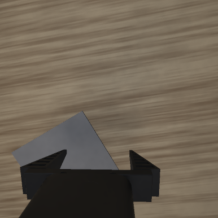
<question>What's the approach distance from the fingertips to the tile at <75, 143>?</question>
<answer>1.1 inches.</answer>
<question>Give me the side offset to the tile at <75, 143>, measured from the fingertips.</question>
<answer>1.2 inches to the left.</answer>
